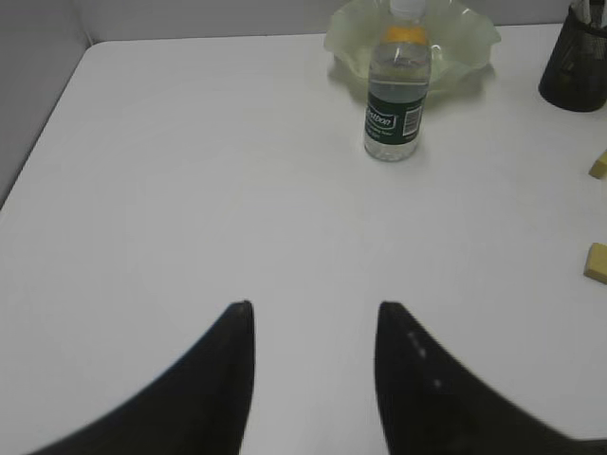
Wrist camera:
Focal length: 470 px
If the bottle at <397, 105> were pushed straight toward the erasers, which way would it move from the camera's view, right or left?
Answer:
right
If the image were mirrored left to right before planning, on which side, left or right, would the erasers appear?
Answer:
left
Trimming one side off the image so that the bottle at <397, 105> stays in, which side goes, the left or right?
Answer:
left
